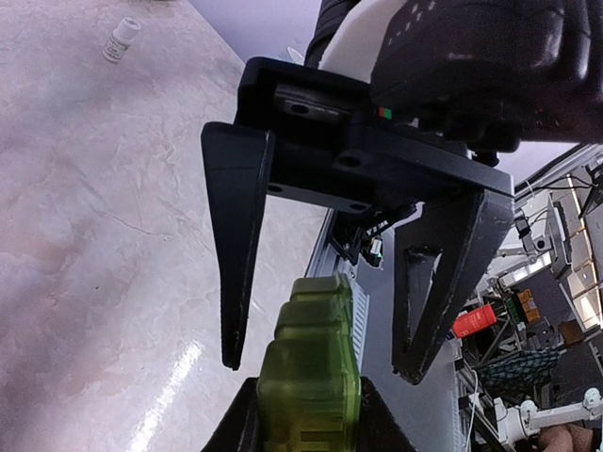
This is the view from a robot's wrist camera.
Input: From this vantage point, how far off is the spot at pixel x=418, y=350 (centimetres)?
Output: 11.1 centimetres
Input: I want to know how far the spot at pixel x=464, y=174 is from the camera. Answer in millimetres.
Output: 102 millimetres
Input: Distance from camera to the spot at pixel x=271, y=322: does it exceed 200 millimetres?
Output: Yes
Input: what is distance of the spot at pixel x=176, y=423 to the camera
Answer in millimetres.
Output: 195 millimetres
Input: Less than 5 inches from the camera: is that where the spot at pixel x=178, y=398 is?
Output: No
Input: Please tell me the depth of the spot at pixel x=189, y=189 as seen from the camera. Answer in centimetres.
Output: 32.9 centimetres
